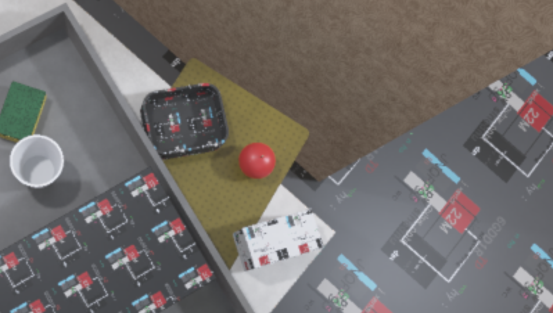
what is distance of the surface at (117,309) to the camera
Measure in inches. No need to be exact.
42 in

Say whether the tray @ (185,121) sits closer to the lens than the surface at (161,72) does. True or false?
True

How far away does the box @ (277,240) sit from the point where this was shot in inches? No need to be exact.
47 in

